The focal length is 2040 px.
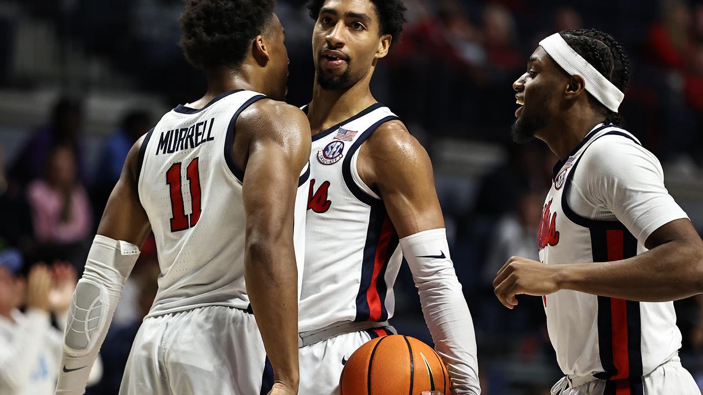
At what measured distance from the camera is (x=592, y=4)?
25.8m

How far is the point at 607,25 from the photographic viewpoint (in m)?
25.7

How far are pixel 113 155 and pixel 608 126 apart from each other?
35.7 ft

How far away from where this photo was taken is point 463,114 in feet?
71.5

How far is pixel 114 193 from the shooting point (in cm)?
724

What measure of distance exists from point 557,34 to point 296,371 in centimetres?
243

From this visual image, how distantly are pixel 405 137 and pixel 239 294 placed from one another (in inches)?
51.4

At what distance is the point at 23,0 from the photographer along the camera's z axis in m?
19.1

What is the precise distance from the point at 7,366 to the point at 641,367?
227 inches

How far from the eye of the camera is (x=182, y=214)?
6.74 metres

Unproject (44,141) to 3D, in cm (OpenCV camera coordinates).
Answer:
(-268, -49, 1776)

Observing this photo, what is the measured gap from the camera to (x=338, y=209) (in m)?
7.57

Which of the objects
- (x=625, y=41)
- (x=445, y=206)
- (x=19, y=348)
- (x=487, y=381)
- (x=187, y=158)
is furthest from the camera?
(x=625, y=41)

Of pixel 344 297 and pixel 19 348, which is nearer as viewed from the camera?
pixel 344 297

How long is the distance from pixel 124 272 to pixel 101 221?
0.20 meters

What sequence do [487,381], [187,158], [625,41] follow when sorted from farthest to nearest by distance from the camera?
[625,41] > [487,381] > [187,158]

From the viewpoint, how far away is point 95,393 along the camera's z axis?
579 inches

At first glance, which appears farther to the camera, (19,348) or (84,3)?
(84,3)

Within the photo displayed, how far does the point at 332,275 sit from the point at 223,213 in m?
1.06

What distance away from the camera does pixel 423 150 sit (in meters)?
7.60

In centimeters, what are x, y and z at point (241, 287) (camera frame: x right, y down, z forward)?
(-35, 29, 651)

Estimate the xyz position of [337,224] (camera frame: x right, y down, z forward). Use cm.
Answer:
(-5, 10, 756)

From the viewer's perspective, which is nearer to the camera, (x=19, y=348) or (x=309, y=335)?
(x=309, y=335)
